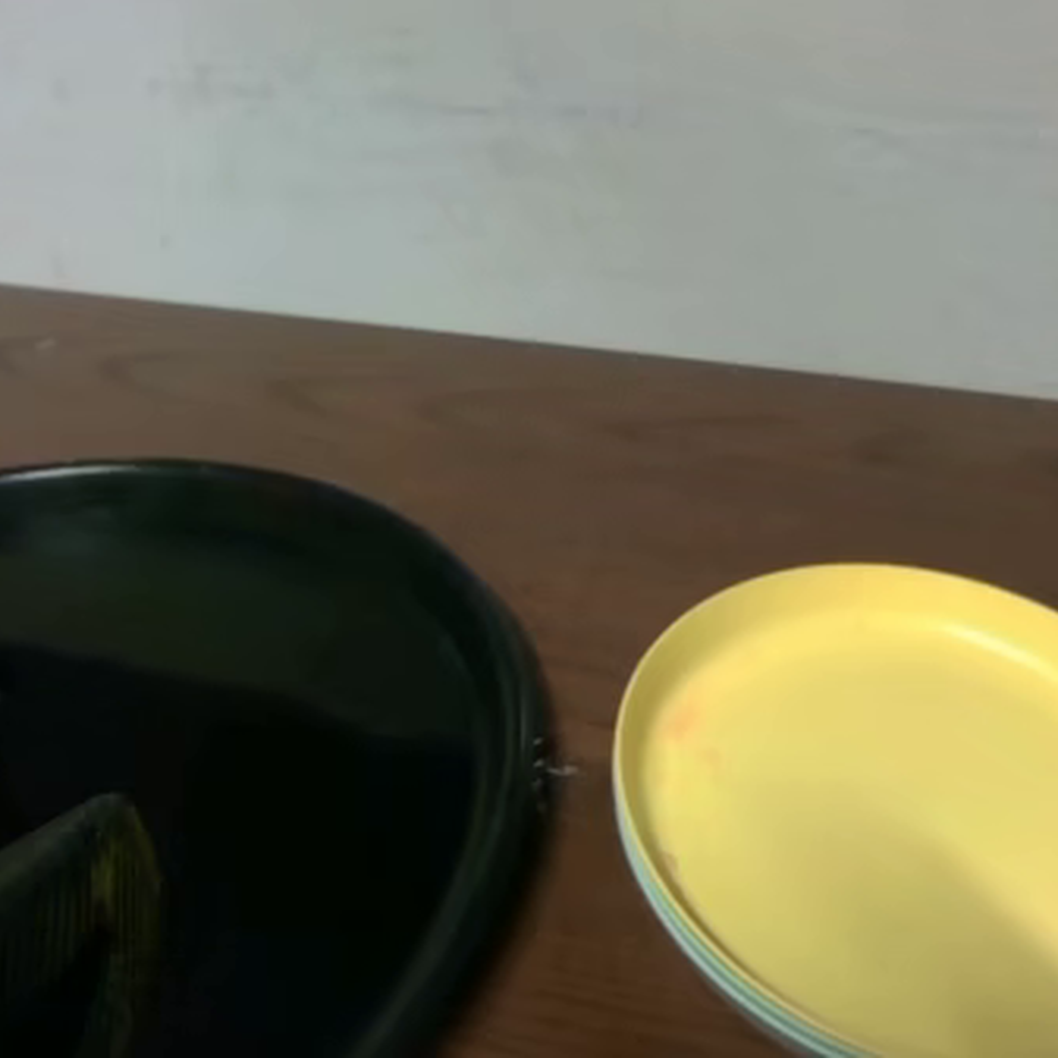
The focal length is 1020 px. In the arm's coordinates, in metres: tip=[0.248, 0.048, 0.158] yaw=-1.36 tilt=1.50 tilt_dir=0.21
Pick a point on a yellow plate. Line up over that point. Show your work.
Yellow plate: at (921, 792)
Where the gripper would land: below the picture
Gap right in the picture ~ 0.096 m
Gap up in the picture ~ 0.171 m
Picture right, in the arm's axes = (cos(yaw), sin(yaw)) = (cos(-1.36), sin(-1.36)) = (0.209, -0.978)
Picture up, in the arm's axes = (-sin(yaw), cos(yaw)) = (0.978, 0.209)
Move = gap right * picture right + gap up * picture up = 0.096 * (0.209, -0.978) + 0.171 * (0.978, 0.209) = (0.187, -0.058) m
New position = tip + move = (0.248, 0.048) + (0.187, -0.058) = (0.435, -0.010) m
Length of the move = sqrt(0.187**2 + (-0.058)**2) = 0.196 m
Lined up to begin with (within 0.02 m)? 0.196 >= 0.02, so no
